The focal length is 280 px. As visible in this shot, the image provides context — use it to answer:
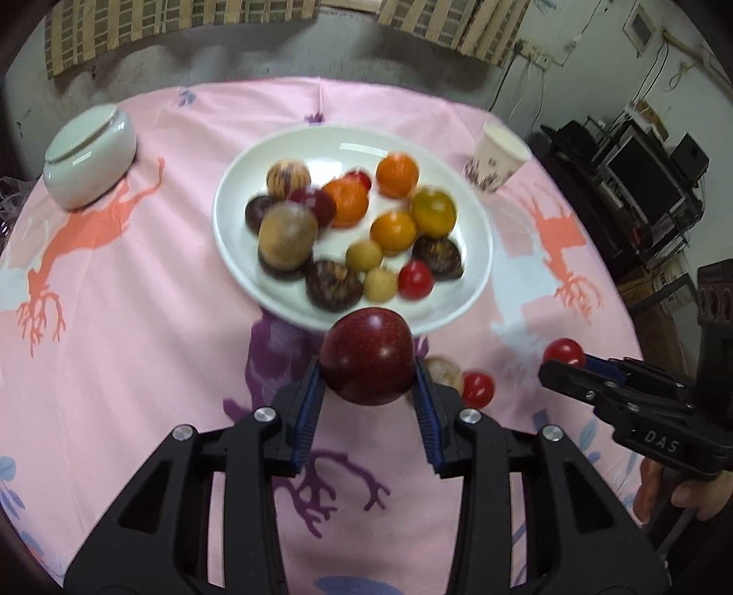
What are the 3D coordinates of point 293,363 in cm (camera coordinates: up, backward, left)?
(-4.9, -18.5, 5.0)

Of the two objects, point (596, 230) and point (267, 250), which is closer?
point (267, 250)

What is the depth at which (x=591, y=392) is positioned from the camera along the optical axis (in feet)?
0.369

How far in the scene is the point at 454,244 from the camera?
235mm

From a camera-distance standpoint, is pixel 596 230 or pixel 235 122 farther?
pixel 596 230

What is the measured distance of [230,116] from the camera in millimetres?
294

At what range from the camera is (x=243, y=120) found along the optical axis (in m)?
0.293

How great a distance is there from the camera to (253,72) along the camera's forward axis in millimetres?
644

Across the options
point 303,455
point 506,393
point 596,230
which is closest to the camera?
point 303,455

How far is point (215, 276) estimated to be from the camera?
0.201 metres

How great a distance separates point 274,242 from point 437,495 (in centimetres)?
21.2

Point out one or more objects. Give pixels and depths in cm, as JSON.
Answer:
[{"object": "dark red round plum", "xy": [367, 356], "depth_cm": 10.0}]

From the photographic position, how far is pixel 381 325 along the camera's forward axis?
0.106 meters

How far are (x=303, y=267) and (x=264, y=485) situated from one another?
0.529 feet

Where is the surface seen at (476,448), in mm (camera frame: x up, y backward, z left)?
(-44, -66, -31)

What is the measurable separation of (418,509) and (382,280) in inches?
6.84

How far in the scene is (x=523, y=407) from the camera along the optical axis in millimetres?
213

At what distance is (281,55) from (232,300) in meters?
0.875
